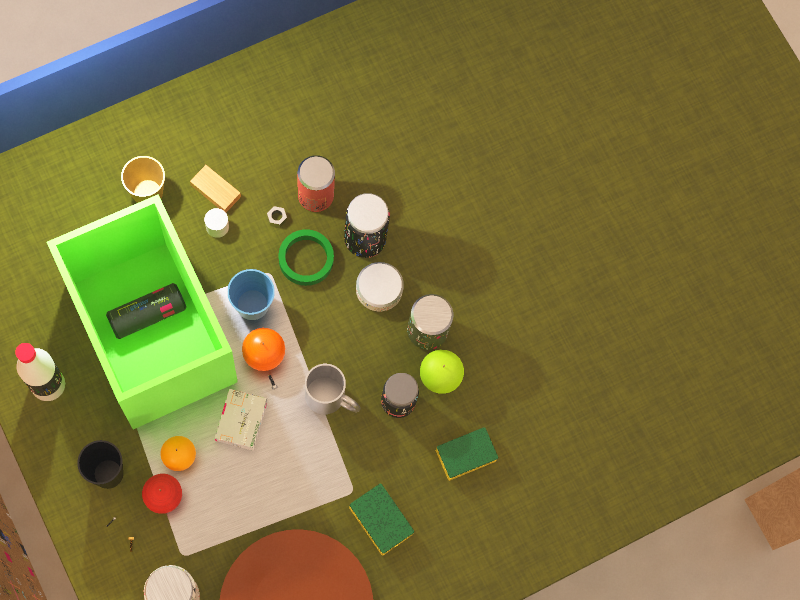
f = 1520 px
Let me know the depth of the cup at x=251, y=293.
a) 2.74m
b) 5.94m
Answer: a
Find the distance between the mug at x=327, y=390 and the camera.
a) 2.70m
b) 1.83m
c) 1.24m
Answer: a
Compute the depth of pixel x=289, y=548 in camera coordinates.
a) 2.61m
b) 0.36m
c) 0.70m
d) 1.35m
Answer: a
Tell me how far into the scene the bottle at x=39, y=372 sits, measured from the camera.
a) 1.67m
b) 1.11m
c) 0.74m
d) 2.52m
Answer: d
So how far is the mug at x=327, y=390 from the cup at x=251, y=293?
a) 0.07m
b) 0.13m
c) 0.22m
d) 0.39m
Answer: c
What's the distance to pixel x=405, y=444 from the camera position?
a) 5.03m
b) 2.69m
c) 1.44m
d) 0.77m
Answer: b
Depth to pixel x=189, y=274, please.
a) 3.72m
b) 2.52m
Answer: b
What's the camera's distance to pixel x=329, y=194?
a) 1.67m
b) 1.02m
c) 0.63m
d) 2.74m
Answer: d
